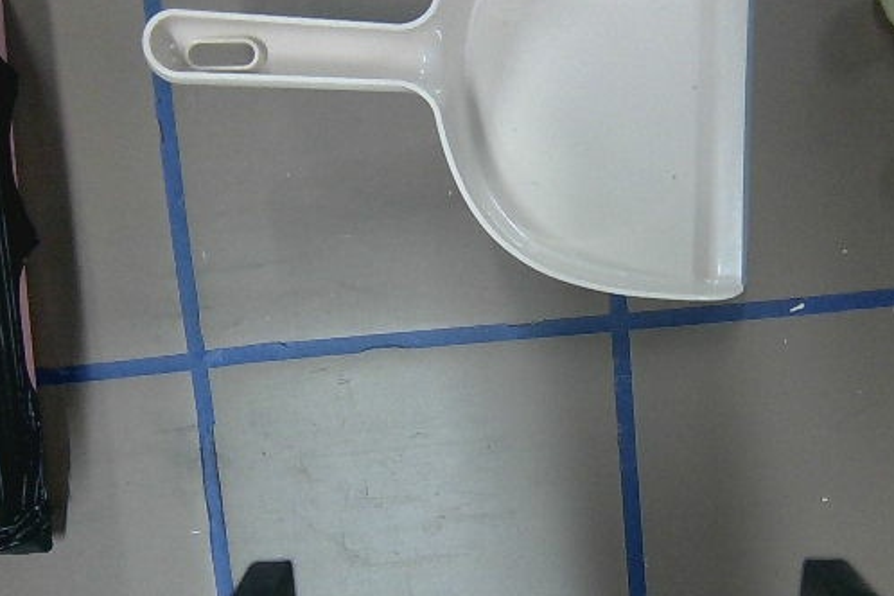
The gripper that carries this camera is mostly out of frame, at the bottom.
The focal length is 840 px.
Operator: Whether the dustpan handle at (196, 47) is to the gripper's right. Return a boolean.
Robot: false
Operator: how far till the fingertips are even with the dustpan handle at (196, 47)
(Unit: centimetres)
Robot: About 24.2 centimetres along the axis.
